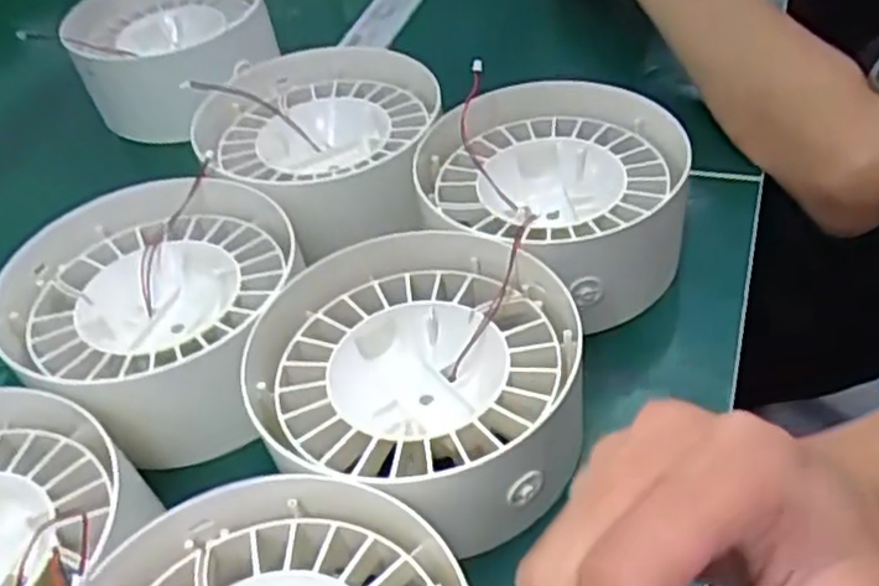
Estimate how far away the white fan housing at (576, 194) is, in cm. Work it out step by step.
Edge pixels: (412, 174), (690, 174)
Physical size ≈ 15.2 cm
Size in pixels = 690 − 412 = 278 px
Focal length ≈ 790 px
Distance from the camera = focal length × physical size ÷ size in pixels = 790 × 15.2 ÷ 278 = 43.2 cm
